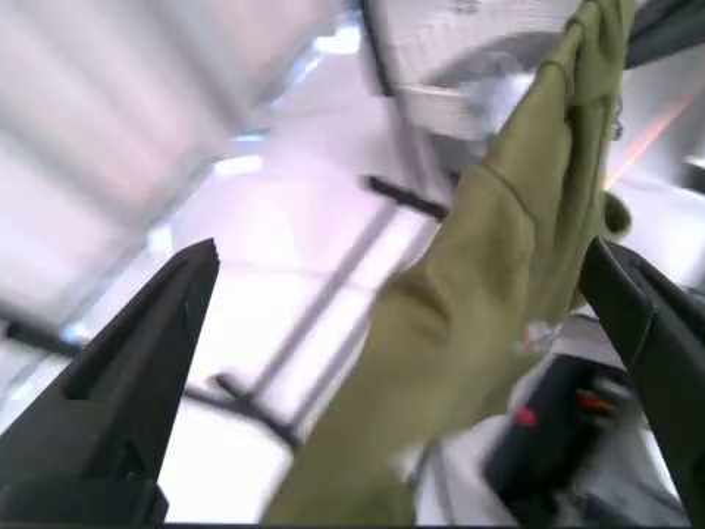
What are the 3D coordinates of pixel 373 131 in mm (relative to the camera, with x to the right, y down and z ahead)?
(69, -426, 1537)

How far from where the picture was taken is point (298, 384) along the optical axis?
1.229 meters

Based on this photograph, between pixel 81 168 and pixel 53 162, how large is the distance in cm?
8.6

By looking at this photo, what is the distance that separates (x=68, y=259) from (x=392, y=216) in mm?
969

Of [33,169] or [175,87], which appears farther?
[175,87]

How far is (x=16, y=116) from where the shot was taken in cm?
114.1

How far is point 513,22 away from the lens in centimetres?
112.7

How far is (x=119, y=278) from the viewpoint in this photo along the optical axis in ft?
5.099

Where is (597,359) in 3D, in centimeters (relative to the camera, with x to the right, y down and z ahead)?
(43.3, 16.8, 83.6)

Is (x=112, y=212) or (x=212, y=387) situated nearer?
(x=212, y=387)

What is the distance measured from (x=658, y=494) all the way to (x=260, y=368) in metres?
1.042

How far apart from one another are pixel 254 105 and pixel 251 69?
0.148m

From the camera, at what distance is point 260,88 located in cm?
170.8

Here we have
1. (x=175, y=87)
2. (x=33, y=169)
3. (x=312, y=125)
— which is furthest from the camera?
(x=312, y=125)

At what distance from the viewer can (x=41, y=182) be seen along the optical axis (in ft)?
4.115

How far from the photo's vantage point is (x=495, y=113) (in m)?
0.887

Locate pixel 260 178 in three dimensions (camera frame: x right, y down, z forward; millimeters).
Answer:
(-300, -281, 1578)

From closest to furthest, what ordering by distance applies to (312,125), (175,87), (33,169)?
1. (33,169)
2. (175,87)
3. (312,125)

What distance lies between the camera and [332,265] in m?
1.358

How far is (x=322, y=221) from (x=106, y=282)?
2.415 feet

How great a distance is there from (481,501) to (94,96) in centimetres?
132.3

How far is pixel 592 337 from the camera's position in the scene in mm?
836
